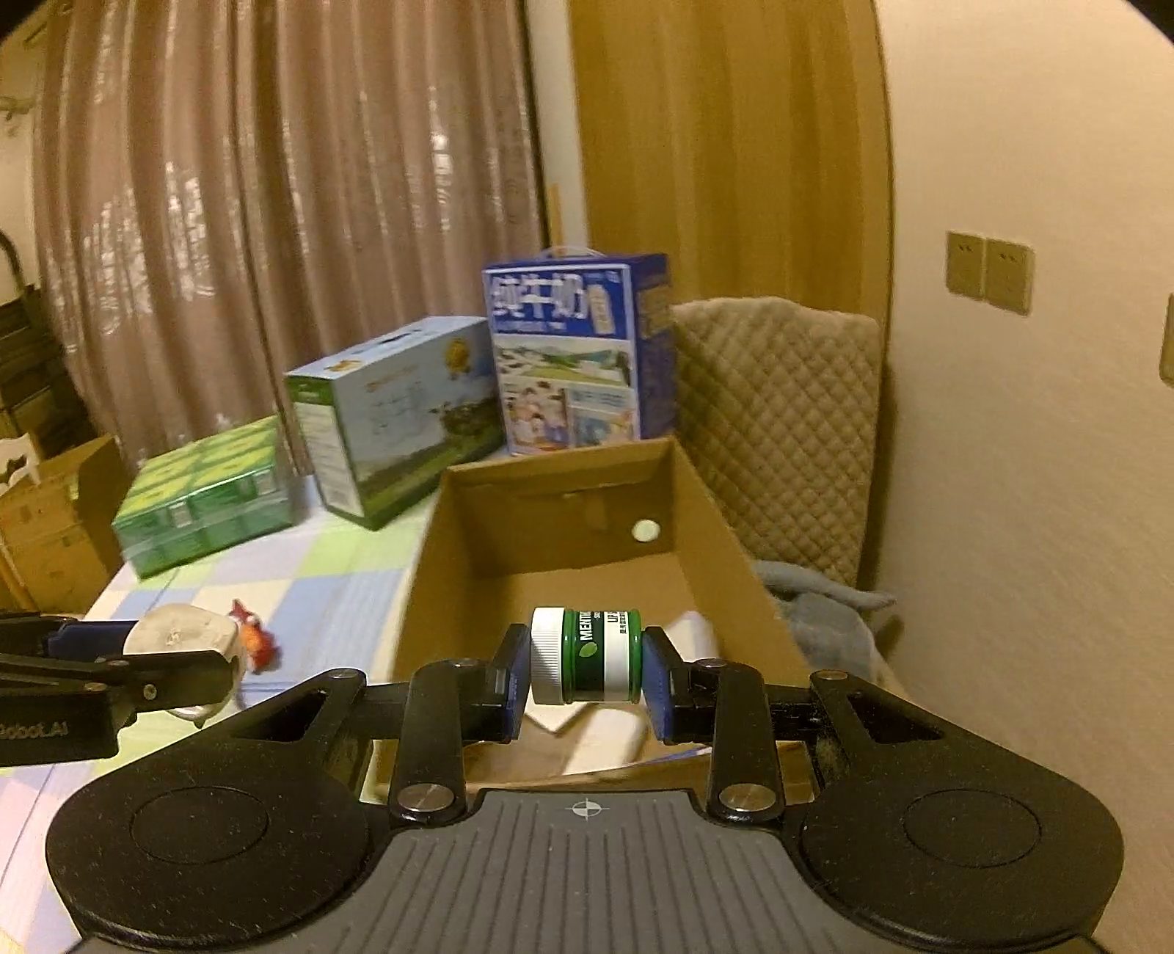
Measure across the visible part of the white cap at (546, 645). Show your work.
Actual size ~ 2.6 cm
Endpoints: (546, 704), (547, 607)
Size in pixels = sqrt((547 - 546)**2 + (704 - 607)**2) = 97 px
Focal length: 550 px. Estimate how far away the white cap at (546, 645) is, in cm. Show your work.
Depth = focal length * actual size / size in pixels = 550 * 2.6 / 97 = 14.7 cm
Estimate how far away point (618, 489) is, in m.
0.514
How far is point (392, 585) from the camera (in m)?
0.558
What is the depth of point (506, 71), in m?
1.152
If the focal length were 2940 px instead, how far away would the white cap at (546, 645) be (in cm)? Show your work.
Depth = focal length * actual size / size in pixels = 2940 * 2.6 / 97 = 78.8 cm
